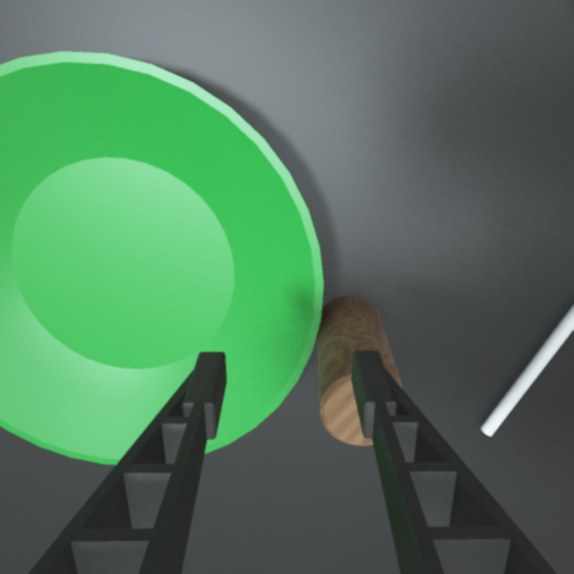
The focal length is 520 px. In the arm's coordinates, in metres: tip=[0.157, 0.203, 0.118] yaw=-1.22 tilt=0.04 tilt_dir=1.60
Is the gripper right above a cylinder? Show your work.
Cylinder: pixel (335, 350)
Going straight down, the gripper lands at: (294, 272)
Gap right in the picture ≈ 0.014 m
Gap up in the picture ≈ -0.019 m
Picture right, in the arm's axes = (cos(yaw), sin(yaw)) = (cos(-1.22), sin(-1.22)) = (0.344, -0.939)
Picture up, in the arm's axes = (-sin(yaw), cos(yaw)) = (0.939, 0.344)
Move = gap right × picture right + gap up × picture up = 0.014 × (0.344, -0.939) + (-0.019) × (0.939, 0.344) = (-0.013, -0.020) m
Target = tip + move = (0.157, 0.203) + (-0.013, -0.020) = (0.144, 0.183) m
Length of the move = √((-0.013)² + (-0.020)²) = 0.024 m
Lined up (within 0.02 m)? 0.024 ≥ 0.02, so no
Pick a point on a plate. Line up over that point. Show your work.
Plate: pixel (141, 254)
Going straight down, the gripper lands at: (294, 272)
Gap right in the picture ≈ -0.062 m
Gap up in the picture ≈ 0.001 m
Picture right, in the arm's axes = (cos(yaw), sin(yaw)) = (cos(-1.22), sin(-1.22)) = (0.344, -0.939)
Picture up, in the arm's axes = (-sin(yaw), cos(yaw)) = (0.939, 0.344)
Move = gap right × picture right + gap up × picture up = -0.062 × (0.344, -0.939) + 0.001 × (0.939, 0.344) = (-0.020, 0.059) m
Target = tip + move = (0.157, 0.203) + (-0.020, 0.059) = (0.137, 0.262) m
Length of the move = √((-0.020)² + 0.059²) = 0.062 m
Lined up already (within 0.02 m)? 0.062 ≥ 0.02, so no
